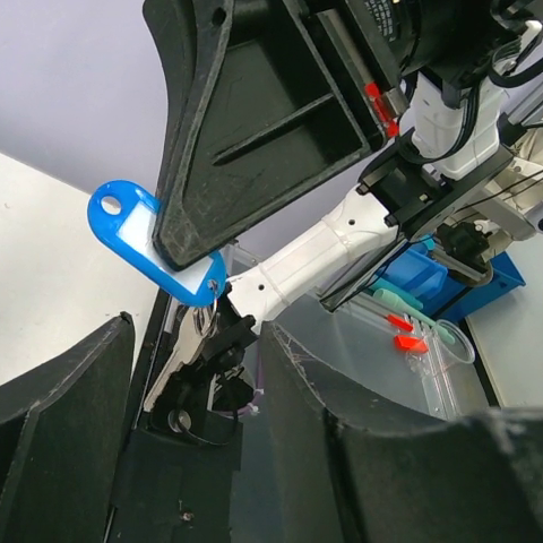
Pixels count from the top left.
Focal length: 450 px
### Which side would I find the keys at 175,364 on relative to my fingers, left or right?
Left

### Determine the axial distance between the fingertips and the keys at 175,364. (Unit: inches) A rough figure will do.
7 inches

